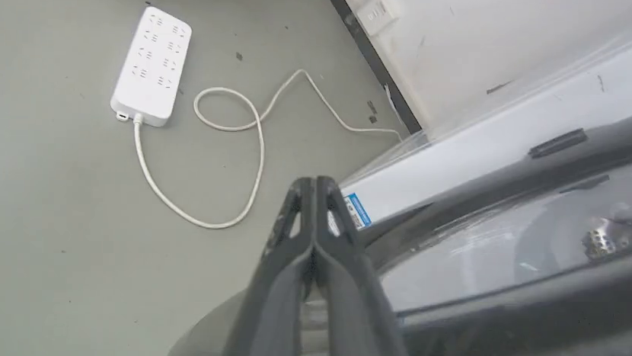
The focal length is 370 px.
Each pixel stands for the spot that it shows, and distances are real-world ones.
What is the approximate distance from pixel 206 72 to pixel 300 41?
1.064ft

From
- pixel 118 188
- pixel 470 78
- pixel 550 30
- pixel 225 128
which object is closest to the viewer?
pixel 118 188

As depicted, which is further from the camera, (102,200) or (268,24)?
(268,24)

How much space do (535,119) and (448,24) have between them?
650 millimetres

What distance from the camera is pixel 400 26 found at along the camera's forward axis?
107.8 cm

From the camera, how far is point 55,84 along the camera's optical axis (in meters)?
0.575

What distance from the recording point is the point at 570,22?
0.819 meters

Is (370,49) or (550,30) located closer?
(550,30)

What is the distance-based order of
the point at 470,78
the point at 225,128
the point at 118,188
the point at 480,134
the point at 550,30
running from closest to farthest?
the point at 480,134
the point at 118,188
the point at 225,128
the point at 550,30
the point at 470,78

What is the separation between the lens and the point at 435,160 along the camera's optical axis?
55.4 cm

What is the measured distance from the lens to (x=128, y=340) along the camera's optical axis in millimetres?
514

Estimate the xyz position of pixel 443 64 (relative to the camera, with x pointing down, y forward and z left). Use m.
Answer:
(-0.321, 1.038, -0.358)

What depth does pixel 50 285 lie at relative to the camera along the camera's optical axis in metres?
0.483

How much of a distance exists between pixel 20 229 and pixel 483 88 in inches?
40.46

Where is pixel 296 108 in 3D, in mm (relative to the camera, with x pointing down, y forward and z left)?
(-163, 877, 48)

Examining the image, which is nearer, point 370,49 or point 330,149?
point 330,149

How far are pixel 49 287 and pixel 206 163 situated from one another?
301 millimetres

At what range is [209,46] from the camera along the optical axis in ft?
2.602

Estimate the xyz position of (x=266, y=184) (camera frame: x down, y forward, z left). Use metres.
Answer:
(0.012, 0.744, 0.099)

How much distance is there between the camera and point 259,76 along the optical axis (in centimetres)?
84.3

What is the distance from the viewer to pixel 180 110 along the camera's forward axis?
691 mm

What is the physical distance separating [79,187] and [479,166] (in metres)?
0.573

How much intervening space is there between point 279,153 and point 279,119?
0.287ft
